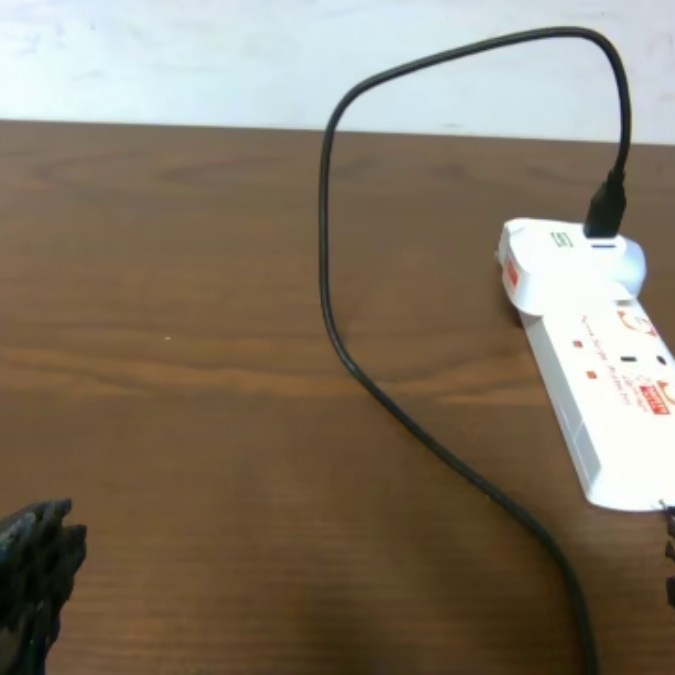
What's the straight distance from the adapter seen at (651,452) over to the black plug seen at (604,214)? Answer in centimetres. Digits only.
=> 12.8
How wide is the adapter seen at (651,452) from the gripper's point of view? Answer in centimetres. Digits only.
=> 5.6
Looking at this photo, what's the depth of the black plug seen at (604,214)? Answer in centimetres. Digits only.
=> 30.7
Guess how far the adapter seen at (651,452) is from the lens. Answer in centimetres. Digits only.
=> 23.8
